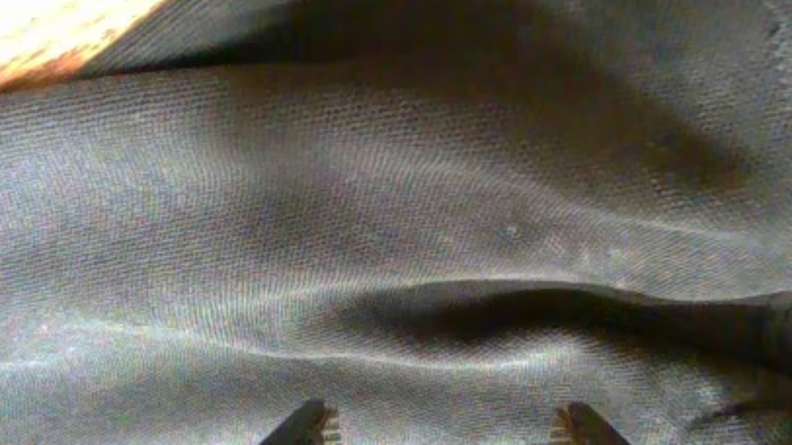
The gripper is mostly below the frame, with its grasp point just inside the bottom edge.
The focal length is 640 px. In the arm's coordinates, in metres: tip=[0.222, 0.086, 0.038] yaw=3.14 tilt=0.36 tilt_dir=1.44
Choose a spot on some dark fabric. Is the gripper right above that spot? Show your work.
Dark fabric: at (494, 166)
Spot straight below the gripper: (451, 271)
Gap right in the picture: about 0.007 m
Gap up in the picture: about 0.024 m
Picture right, in the arm's axes = (cos(yaw), sin(yaw)) = (cos(3.14), sin(3.14)) = (-1.000, 0.002)
Picture up, in the arm's axes = (-sin(yaw), cos(yaw)) = (-0.002, -1.000)
Move = gap right * picture right + gap up * picture up = 0.007 * (-1.000, 0.002) + 0.024 * (-0.002, -1.000) = (-0.007, -0.024) m
New position = tip + move = (0.222, 0.086) + (-0.007, -0.024) = (0.215, 0.062) m
Length of the move = sqrt((-0.007)^2 + (-0.024)^2) = 0.025 m
Lined up (within 0.02 m)? 0.025 >= 0.02, so no
